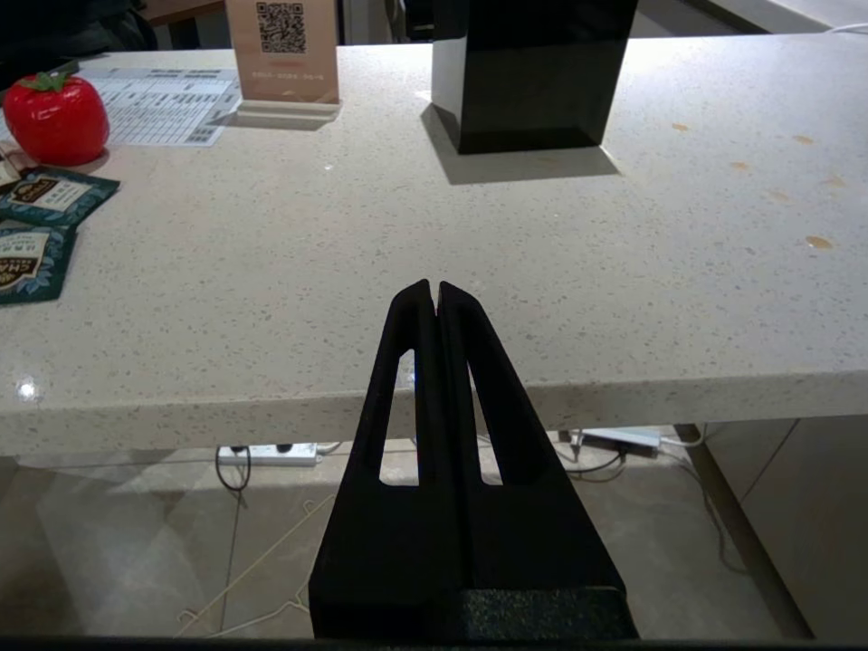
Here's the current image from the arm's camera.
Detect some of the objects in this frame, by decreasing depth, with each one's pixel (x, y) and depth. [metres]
1. white power strip: [292, 458]; 1.314 m
2. red tomato: [56, 119]; 0.475 m
3. black box: [520, 74]; 0.475 m

